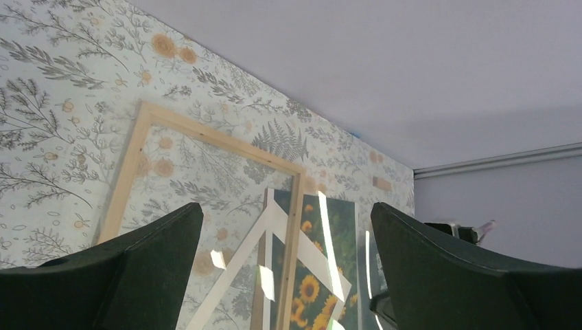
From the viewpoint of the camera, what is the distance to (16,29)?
354 mm

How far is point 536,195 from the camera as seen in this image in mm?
806

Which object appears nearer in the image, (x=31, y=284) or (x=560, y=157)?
(x=31, y=284)

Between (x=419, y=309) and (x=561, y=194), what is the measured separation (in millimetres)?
949

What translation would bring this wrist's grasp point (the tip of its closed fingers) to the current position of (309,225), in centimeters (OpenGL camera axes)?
(3.8, -10.5, -48.4)

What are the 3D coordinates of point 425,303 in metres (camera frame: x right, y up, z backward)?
(0.042, -0.042, -0.092)

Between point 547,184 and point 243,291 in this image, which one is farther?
point 547,184

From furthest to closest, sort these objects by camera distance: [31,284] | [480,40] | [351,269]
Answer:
[351,269] > [480,40] > [31,284]

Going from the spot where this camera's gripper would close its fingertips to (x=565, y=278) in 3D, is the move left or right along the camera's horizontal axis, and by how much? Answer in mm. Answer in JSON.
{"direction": "right", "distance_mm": 45}

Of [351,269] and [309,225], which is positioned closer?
[309,225]

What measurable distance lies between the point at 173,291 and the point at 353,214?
668 millimetres

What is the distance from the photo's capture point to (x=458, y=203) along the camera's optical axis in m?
0.949

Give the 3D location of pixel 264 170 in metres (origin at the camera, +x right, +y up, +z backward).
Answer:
(-0.054, -0.004, -0.578)

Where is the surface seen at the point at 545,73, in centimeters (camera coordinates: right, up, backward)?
(44.3, 16.5, -51.2)

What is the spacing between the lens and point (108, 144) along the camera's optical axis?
0.401m

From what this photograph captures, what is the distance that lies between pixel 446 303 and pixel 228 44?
532 millimetres

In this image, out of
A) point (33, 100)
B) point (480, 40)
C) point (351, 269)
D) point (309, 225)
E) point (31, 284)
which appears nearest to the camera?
point (31, 284)

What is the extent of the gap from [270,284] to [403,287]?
0.469 metres

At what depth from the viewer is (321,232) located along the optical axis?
2.154 ft

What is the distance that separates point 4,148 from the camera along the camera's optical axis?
1.080 feet

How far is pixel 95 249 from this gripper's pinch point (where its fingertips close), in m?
0.085

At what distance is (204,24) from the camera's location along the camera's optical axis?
477 millimetres

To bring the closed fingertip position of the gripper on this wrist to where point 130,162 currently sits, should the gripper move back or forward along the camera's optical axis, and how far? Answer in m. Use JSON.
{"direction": "forward", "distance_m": 0.265}

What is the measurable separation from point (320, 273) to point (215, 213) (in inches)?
10.98

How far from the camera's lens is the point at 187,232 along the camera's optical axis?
127 millimetres

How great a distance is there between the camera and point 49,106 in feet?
1.191

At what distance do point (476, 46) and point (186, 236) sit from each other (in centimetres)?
52.6
